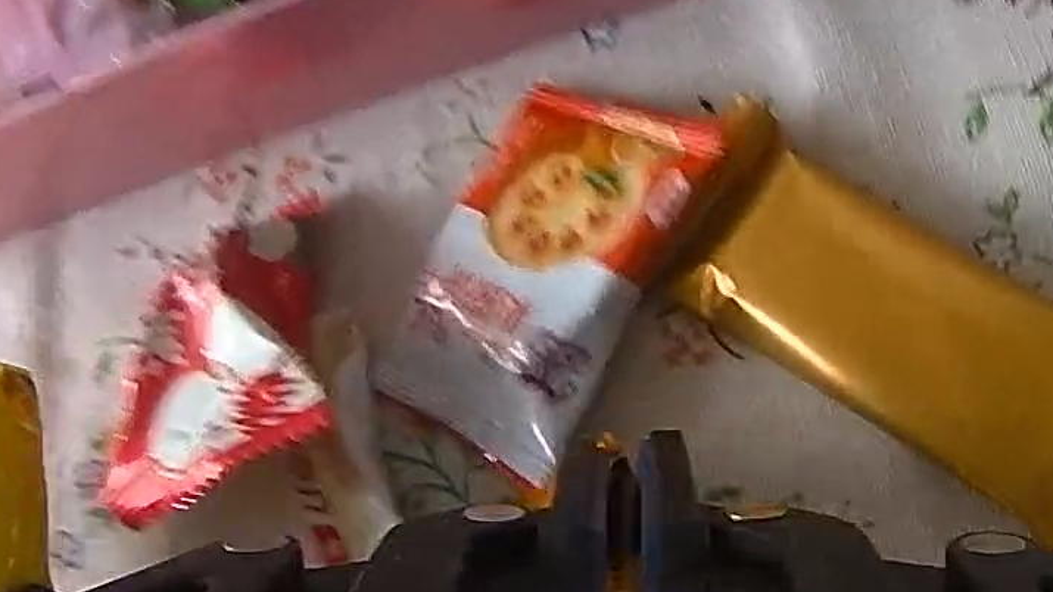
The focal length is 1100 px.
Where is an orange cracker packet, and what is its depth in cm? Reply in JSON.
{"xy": [547, 280], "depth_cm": 19.7}
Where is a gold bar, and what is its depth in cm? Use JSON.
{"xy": [938, 351], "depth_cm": 17.5}
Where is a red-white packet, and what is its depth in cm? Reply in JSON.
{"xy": [208, 383], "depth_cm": 17.7}
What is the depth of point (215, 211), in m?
0.24
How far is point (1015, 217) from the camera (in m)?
0.19
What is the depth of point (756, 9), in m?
0.22
